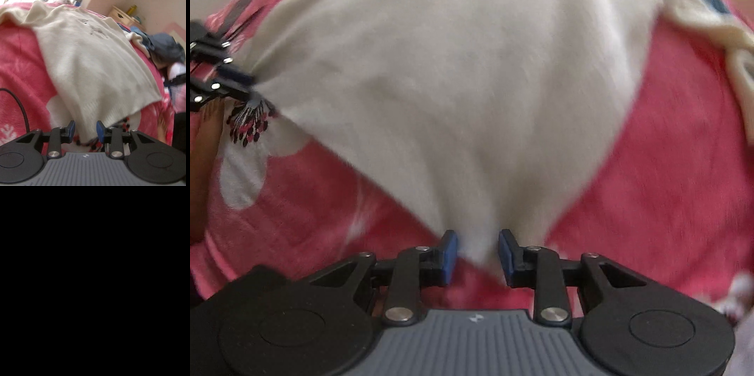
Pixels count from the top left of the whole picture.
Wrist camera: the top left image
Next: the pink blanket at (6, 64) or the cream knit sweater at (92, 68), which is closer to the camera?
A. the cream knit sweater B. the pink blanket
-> B.
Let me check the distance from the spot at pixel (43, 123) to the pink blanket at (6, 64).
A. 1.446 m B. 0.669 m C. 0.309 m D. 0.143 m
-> D.
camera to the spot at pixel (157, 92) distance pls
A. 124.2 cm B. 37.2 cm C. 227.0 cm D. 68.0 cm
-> B.
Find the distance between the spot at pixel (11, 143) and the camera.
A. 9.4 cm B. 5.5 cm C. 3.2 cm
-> B.
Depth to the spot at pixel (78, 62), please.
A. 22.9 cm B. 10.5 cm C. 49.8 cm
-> A.
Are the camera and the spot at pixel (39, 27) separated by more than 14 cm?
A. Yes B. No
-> A.
